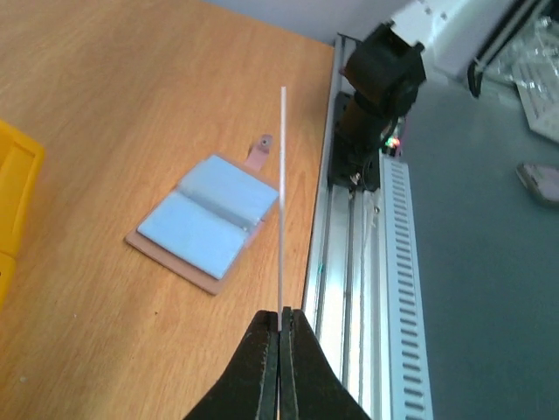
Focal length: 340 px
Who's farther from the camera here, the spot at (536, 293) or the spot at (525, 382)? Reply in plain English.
It's the spot at (536, 293).
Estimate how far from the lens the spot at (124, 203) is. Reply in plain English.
That's 35.2 cm.
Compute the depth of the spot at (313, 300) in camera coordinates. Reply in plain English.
That's 34.3 cm.
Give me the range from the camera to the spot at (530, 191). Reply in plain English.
52.8 cm, roughly.
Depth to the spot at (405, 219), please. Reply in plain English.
That's 43.5 cm.
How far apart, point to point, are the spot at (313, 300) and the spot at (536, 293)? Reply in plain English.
About 29.4 cm apart.
